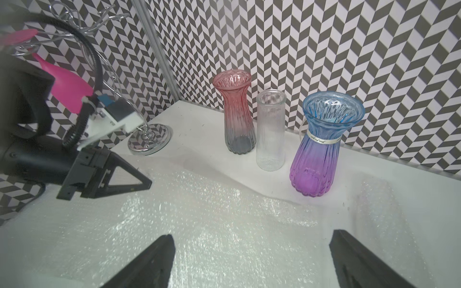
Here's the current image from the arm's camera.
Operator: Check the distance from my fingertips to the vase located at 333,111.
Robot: Distance is 29.2 centimeters.
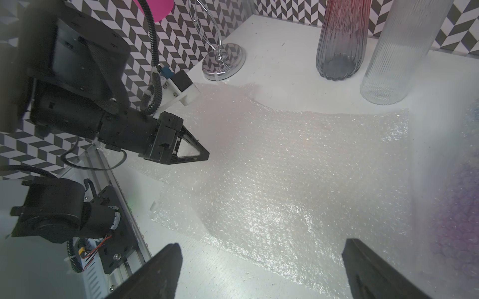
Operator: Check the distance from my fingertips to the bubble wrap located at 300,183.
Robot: Distance is 23.0 centimeters.
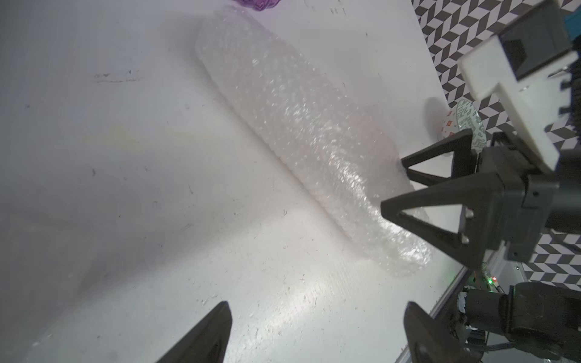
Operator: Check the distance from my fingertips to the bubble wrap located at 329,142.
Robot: Distance is 14.4 centimeters.
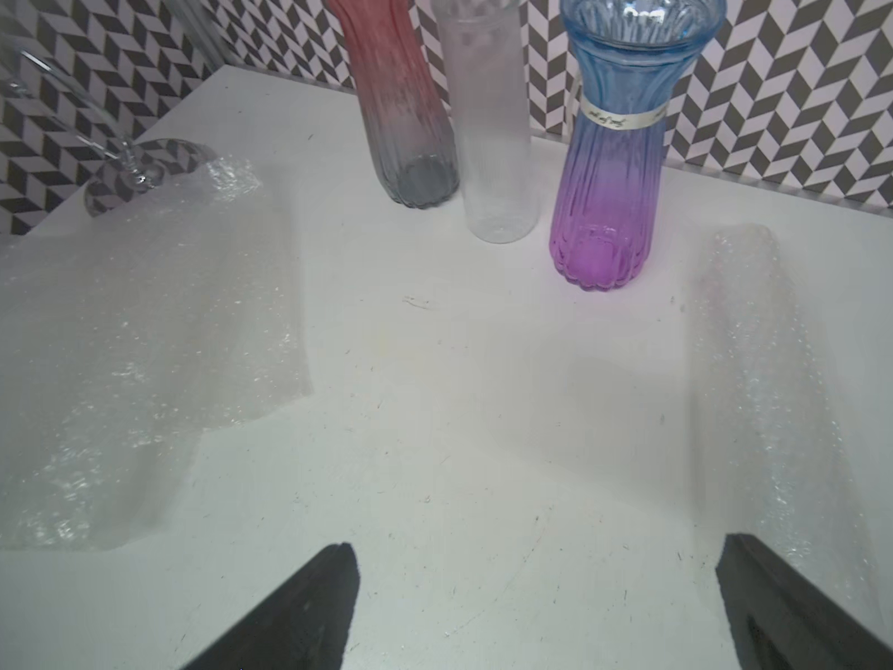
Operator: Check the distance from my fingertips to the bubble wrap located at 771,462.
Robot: Distance is 24.4 centimeters.
